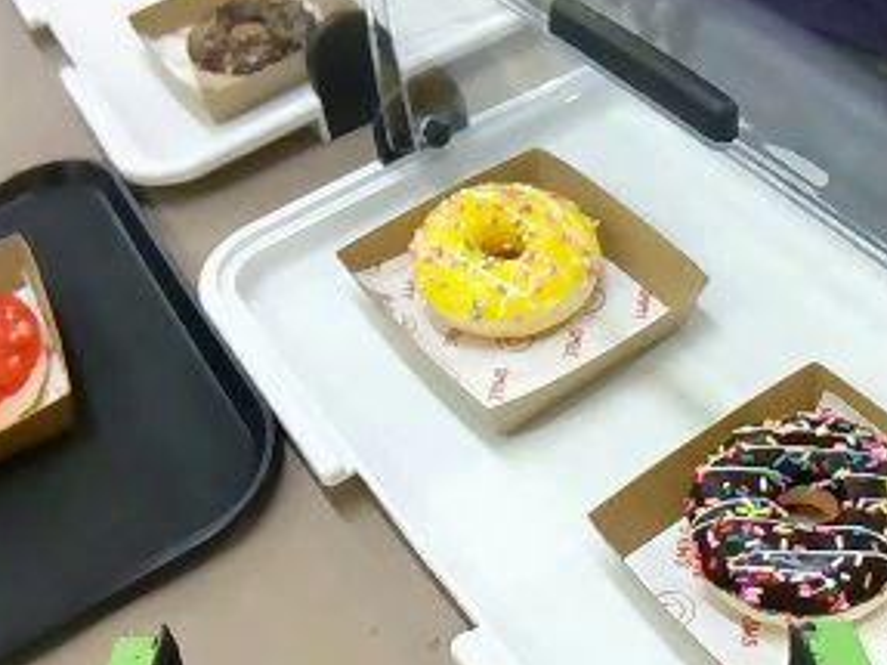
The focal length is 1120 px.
Operator: Give me the width of the yellow donut seen at (505, 258), please. (Unit: inches)
Robot: 3.5
Operator: How far does the yellow donut seen at (505, 258) sit from the chocolate donut seen at (798, 514) in inches?
Robot: 7.8
Operator: Compare the depth of the chocolate donut seen at (798, 514) and the yellow donut seen at (505, 258). Which is farther?
Robot: yellow donut
